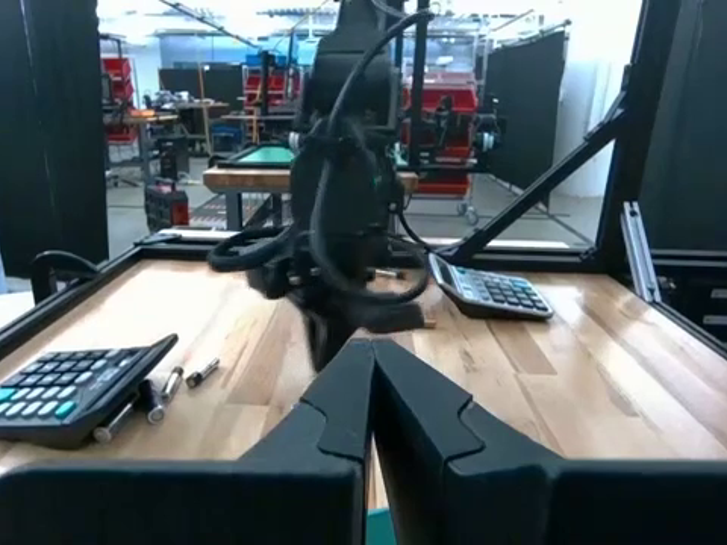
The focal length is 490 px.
How far does the camera sit from the point at (x=558, y=77) (m)? -> 4.81 meters
How far from the camera would you say the point at (x=524, y=74) is (m)? -> 4.89 meters
In this picture, how far from the camera is the point at (x=162, y=196) (m)? -> 3.34 meters
What is the direct line distance between the point at (x=524, y=74) and the point at (x=182, y=249) (m)? -> 4.90 meters
Would you say the point at (x=237, y=279) or the point at (x=677, y=227) is farther from the camera? -> the point at (x=677, y=227)
How far is the point at (x=182, y=249) from me, looking through this camera (m)? -> 0.77 meters
What's the camera's distance to the point at (x=608, y=123) (m)? -> 0.69 meters
